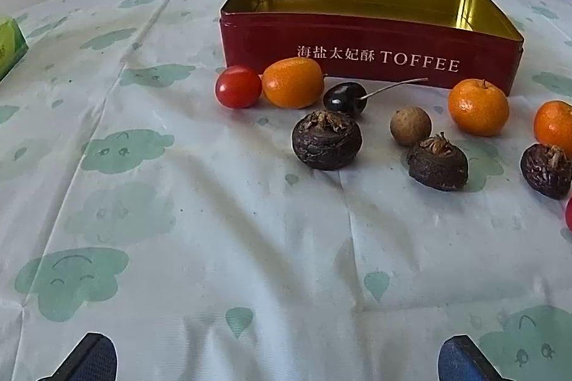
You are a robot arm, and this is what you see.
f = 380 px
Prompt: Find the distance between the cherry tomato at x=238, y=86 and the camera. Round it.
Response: 9 in

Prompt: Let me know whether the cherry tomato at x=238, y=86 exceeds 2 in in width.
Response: Nope

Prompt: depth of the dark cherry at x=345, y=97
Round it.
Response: 9 in

